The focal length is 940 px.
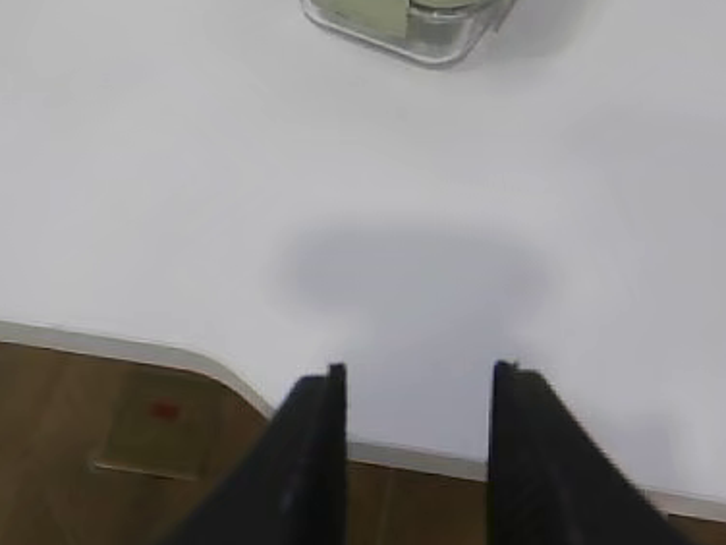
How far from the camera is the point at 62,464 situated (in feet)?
3.919

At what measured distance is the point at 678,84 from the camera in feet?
1.393

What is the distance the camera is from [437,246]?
1.233 ft

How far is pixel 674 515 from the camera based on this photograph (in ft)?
1.099

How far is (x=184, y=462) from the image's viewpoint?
1186 mm

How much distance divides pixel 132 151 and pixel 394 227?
116 mm

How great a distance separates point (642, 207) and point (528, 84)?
0.081 m

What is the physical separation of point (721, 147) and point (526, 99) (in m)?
0.088

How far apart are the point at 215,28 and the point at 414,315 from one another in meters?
0.179

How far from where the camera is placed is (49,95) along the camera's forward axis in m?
0.420

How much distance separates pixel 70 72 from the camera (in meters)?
0.428

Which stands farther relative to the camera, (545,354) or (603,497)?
(545,354)

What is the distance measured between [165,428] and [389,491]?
0.951 ft

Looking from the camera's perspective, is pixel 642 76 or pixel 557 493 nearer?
pixel 557 493

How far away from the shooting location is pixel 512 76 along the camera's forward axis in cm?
42.7

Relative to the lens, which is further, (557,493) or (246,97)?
(246,97)

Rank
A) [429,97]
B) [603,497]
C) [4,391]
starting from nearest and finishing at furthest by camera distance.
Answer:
1. [603,497]
2. [429,97]
3. [4,391]

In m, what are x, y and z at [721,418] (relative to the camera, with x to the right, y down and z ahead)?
(0.128, 0.052, 0.335)

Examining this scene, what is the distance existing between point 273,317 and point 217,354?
0.025m

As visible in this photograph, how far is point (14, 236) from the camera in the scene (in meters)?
0.380

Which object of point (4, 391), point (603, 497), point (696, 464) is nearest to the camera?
point (603, 497)

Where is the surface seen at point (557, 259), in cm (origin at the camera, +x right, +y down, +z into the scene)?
(7.7, -0.5, 37.2)

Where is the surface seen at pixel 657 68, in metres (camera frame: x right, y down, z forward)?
(0.137, -0.095, 0.430)
